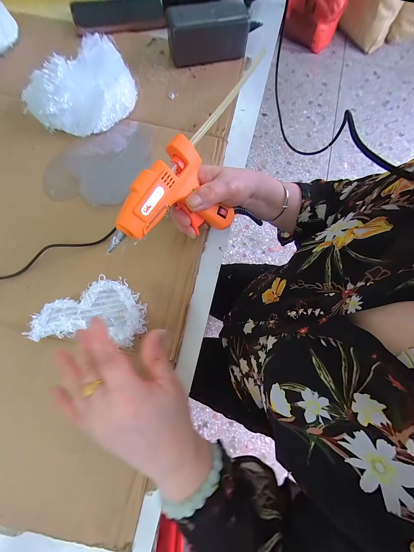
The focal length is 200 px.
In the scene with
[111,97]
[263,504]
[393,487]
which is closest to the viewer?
[393,487]

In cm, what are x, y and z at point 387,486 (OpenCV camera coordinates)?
(11.1, 13.0, 12.3)

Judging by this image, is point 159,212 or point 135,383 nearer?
point 135,383

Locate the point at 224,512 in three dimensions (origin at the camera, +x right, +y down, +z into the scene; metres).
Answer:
(0.015, 0.205, 0.174)

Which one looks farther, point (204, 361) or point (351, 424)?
point (204, 361)

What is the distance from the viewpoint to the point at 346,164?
4.266ft

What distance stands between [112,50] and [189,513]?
0.56 m

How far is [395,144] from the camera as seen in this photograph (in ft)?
4.37

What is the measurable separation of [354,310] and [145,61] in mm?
514

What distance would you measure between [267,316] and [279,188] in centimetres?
18.4

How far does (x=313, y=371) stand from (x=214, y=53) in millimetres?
627

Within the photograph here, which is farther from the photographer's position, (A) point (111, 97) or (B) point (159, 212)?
(A) point (111, 97)

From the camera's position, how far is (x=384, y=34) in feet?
4.98

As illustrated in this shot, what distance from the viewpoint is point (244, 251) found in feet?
3.69

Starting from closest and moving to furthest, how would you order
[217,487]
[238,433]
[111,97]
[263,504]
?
[217,487], [263,504], [111,97], [238,433]

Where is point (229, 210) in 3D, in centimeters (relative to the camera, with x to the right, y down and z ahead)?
(2.8, -8.1, 25.0)

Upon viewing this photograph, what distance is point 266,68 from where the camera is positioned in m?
0.45

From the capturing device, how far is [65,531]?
0.21 meters

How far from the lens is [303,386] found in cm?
16.8

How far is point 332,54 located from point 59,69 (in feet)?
7.33

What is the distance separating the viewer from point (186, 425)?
0.18m

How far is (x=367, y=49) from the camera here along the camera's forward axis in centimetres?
153.4

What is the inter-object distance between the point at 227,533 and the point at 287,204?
0.36 metres
